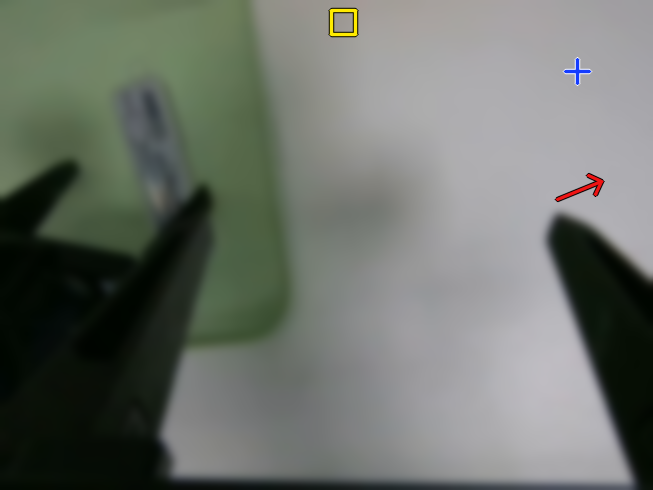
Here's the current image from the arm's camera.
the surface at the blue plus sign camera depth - 25.6 cm
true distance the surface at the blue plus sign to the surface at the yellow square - 14.6 cm
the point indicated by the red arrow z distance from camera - 25.4 cm
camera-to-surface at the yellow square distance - 28.2 cm
